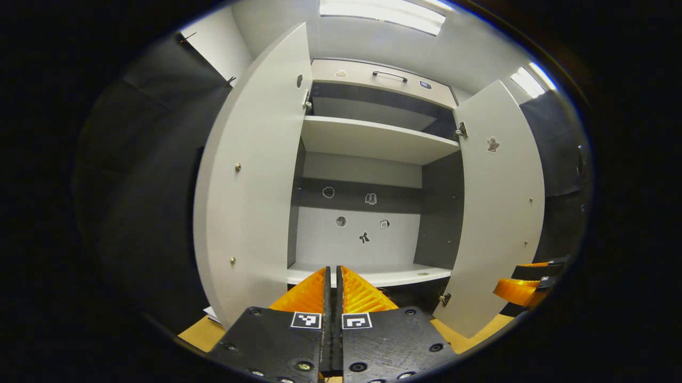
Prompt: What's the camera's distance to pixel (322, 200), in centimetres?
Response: 55.7

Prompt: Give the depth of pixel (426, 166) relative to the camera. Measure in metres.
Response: 0.549

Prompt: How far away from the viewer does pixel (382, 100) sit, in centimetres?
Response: 38.5

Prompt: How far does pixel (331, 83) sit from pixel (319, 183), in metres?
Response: 0.353

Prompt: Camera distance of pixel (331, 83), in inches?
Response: 13.0

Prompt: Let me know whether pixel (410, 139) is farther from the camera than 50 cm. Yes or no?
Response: No

